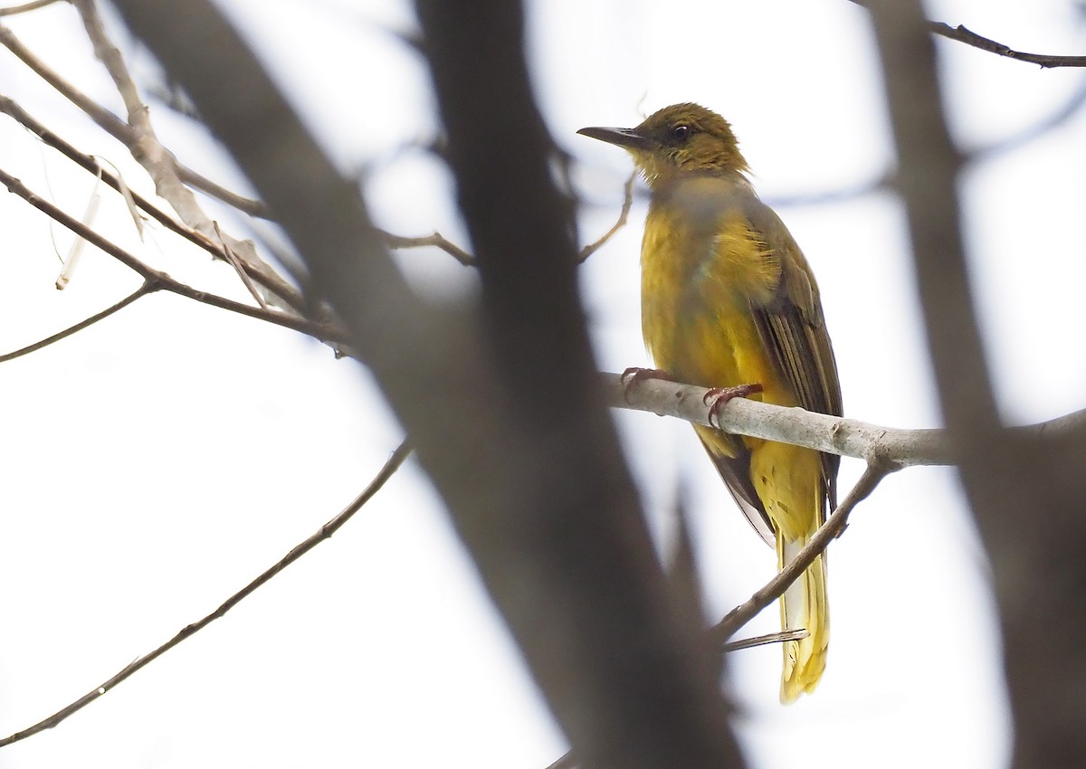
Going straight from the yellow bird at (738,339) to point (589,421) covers 32 cm.
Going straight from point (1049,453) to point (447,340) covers 11 cm.
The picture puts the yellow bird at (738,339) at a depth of 59 cm.
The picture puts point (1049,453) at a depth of 30 cm.
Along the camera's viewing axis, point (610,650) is 28 cm out.
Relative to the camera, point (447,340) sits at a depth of 28 cm.
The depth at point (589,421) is 28 cm.
